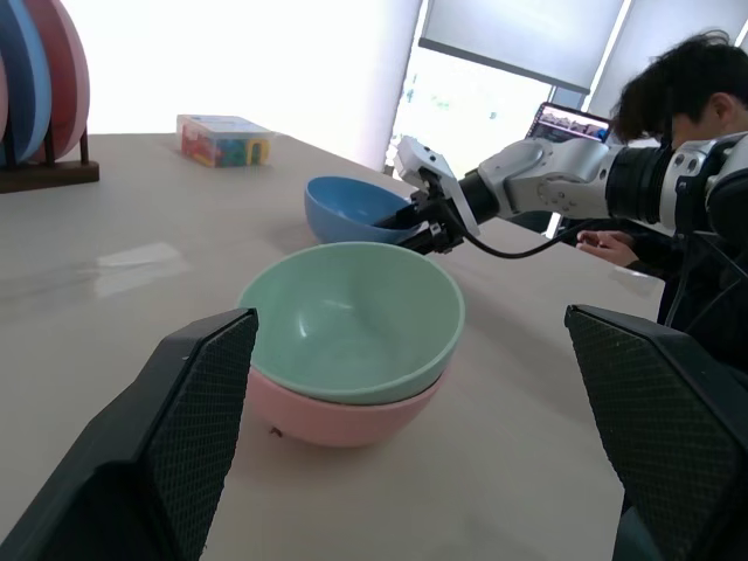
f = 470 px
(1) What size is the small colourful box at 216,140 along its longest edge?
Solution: 0.138 meters
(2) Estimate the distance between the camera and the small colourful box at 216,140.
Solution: 0.671 meters
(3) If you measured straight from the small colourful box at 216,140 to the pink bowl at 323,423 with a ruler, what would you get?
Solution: 0.566 meters
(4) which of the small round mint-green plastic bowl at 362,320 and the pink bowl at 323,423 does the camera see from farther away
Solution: The small round mint-green plastic bowl
